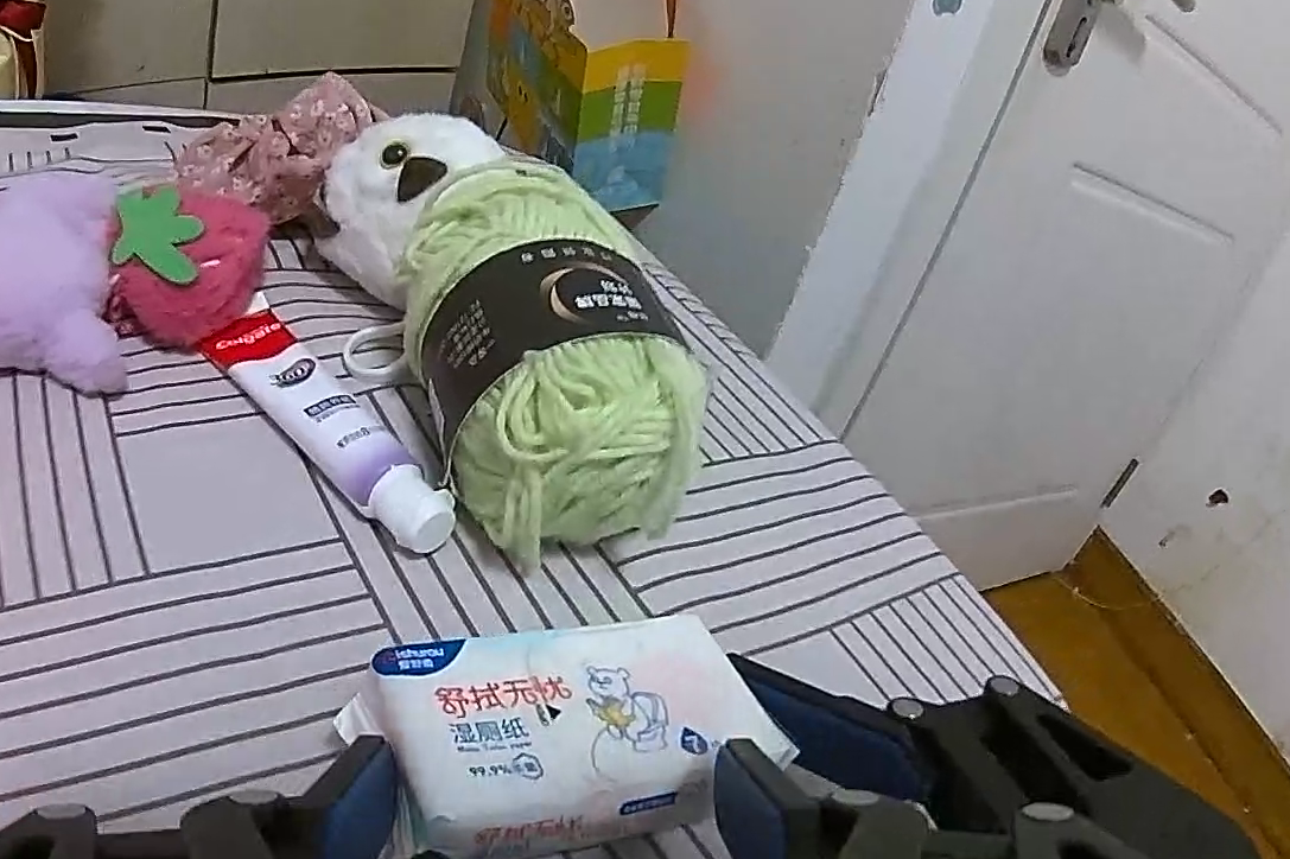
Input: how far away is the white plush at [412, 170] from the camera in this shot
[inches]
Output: 11.2 inches
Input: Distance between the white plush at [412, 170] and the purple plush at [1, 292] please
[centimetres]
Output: 14.6 centimetres
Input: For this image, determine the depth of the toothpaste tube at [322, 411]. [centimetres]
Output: 25.5 centimetres
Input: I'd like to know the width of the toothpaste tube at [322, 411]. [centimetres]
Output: 2.3 centimetres
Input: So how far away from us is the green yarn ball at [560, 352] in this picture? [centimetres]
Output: 21.9 centimetres
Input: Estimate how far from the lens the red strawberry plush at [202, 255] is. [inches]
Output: 10.5 inches
